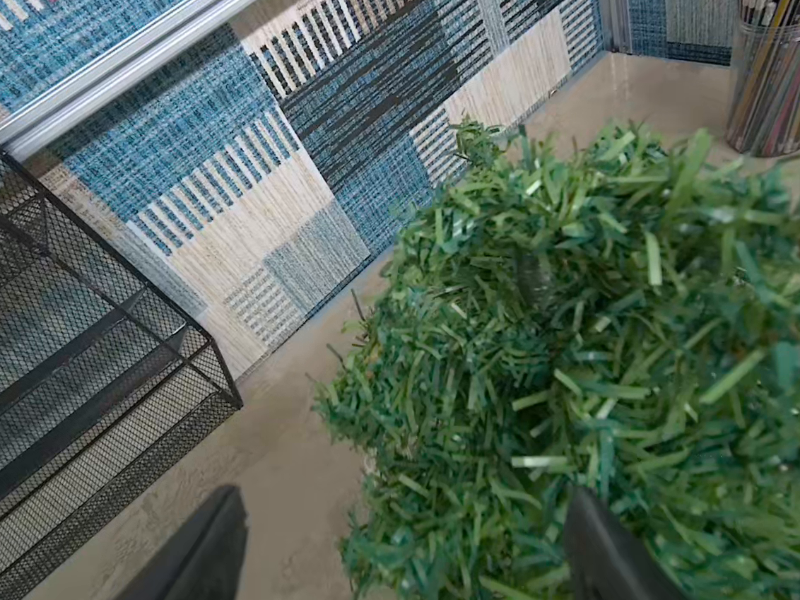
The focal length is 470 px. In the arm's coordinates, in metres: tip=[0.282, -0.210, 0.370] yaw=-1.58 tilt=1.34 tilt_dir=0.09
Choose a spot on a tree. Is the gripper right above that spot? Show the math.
Tree: pixel (630, 359)
Going straight down, the gripper lands at: (487, 596)
Error right in the image ≈ 0.054 m
Error up in the image ≈ 0.037 m
Image right, in the arm's axes = (cos(yaw), sin(yaw)) = (cos(-1.58), sin(-1.58)) = (-0.009, -1.000)
Image up, in the arm's axes = (-sin(yaw), cos(yaw)) = (1.000, -0.009)
Move = error right · image right + error up · image up = 0.054 · (-0.009, -1.000) + 0.037 · (1.000, -0.009) = (0.037, -0.054) m
Target = tip + move = (0.282, -0.210) + (0.037, -0.054) = (0.319, -0.264) m
Distance to move = √(0.037² + (-0.054)²) = 0.065 m
Lined up (within 0.02 m)? 0.065 ≥ 0.02, so no
